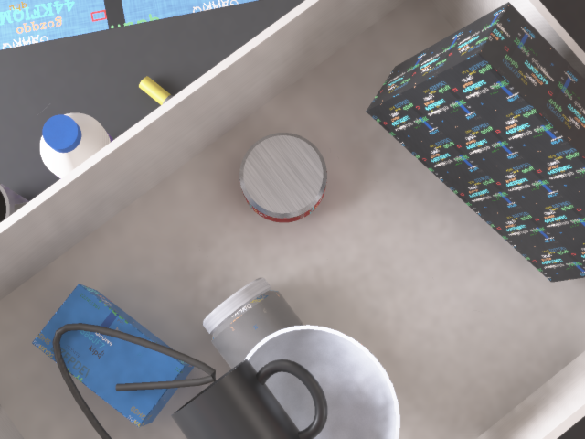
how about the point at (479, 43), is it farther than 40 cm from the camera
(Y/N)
Y

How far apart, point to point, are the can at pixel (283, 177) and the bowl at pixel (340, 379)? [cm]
Approx. 21 cm

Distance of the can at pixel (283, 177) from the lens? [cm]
Approx. 84 cm

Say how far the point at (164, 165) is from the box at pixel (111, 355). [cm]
Approx. 19 cm

